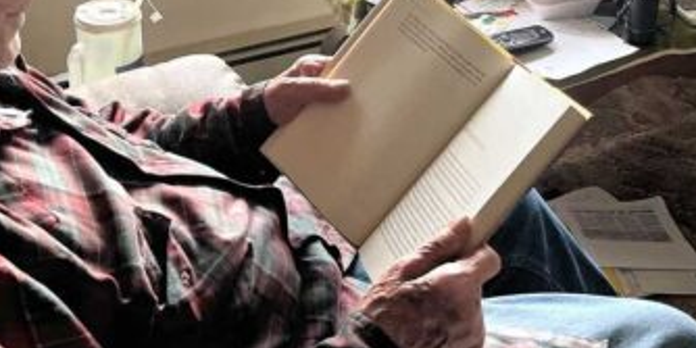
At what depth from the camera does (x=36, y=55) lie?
2.45 meters

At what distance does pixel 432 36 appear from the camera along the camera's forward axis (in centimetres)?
137

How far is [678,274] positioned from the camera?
7.45 ft

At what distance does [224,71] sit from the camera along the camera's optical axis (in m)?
1.69

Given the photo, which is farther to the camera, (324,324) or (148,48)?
(148,48)

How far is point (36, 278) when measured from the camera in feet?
3.46

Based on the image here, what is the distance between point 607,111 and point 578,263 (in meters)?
1.32

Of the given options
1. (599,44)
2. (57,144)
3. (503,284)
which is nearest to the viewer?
(57,144)

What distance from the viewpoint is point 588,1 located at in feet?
6.86

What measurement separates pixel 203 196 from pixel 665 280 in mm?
1183

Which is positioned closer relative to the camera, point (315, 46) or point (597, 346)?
point (597, 346)

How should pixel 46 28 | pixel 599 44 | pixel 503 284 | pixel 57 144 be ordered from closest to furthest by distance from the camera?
pixel 57 144 < pixel 503 284 < pixel 599 44 < pixel 46 28

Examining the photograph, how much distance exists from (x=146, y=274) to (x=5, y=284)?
19 centimetres

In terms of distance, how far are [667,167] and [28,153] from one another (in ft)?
5.59

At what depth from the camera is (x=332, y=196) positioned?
4.47 ft

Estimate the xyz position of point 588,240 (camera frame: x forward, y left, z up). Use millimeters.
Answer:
(2297, -433, -120)

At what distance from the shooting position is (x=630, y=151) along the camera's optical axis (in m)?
2.65

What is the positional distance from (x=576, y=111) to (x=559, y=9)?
0.90m

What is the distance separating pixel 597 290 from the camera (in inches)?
62.3

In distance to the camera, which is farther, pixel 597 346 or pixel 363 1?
pixel 363 1

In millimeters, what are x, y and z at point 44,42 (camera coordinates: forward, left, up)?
(2453, 596, 258)

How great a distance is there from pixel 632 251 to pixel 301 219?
1.05 metres

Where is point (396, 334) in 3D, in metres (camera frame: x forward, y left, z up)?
(1.13, -0.04, -0.14)
